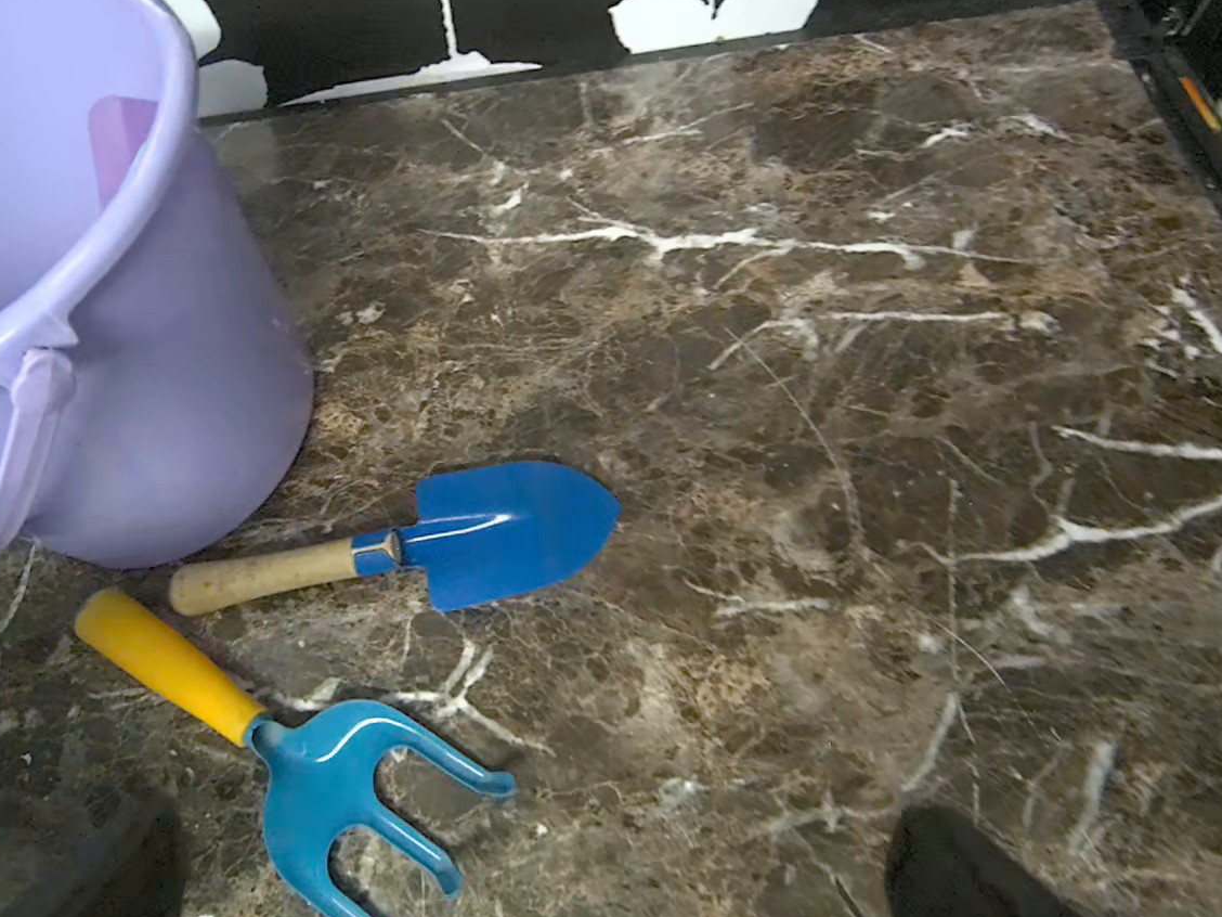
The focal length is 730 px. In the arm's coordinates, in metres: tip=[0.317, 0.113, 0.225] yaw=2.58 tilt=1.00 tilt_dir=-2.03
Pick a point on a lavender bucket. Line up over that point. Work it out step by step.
Lavender bucket: pixel (128, 426)
Where the gripper would land: (623, 863)
Offset right in the image ≈ -0.167 m
Offset up in the image ≈ 0.129 m
Image right, in the arm's axes = (cos(yaw), sin(yaw)) = (cos(2.58), sin(2.58)) = (-0.846, 0.533)
Image up, in the arm's axes = (-sin(yaw), cos(yaw)) = (-0.533, -0.846)
Move = offset right · image right + offset up · image up = -0.167 · (-0.846, 0.533) + 0.129 · (-0.533, -0.846) = (0.073, -0.198) m
New position = tip + move = (0.317, 0.113) + (0.073, -0.198) = (0.390, -0.085) m
Distance to move = √(0.073² + (-0.198)²) = 0.211 m
Lined up before moving (within 0.02 m)? 0.211 ≥ 0.02, so no
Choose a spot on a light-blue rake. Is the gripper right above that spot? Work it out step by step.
Light-blue rake: pixel (328, 789)
Where the gripper would land: (623, 863)
Offset right in the image ≈ -0.119 m
Offset up in the image ≈ 0.024 m
Image right, in the arm's axes = (cos(yaw), sin(yaw)) = (cos(2.58), sin(2.58)) = (-0.846, 0.533)
Image up, in the arm's axes = (-sin(yaw), cos(yaw)) = (-0.533, -0.846)
Move = offset right · image right + offset up · image up = -0.119 · (-0.846, 0.533) + 0.024 · (-0.533, -0.846) = (0.088, -0.084) m
New position = tip + move = (0.317, 0.113) + (0.088, -0.084) = (0.405, 0.029) m
Distance to move = √(0.088² + (-0.084)²) = 0.122 m
Lined up (within 0.02 m)? 0.122 ≥ 0.02, so no
